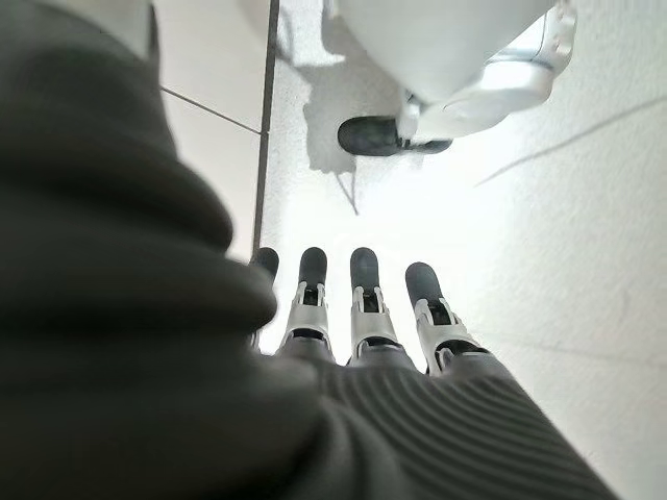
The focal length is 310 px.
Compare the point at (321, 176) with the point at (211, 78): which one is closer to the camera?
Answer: Looks like the point at (211, 78).
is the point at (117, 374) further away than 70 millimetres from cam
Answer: No.
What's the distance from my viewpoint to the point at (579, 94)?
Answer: The point at (579, 94) sits about 456 millimetres away.
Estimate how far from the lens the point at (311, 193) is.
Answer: Approximately 579 millimetres.
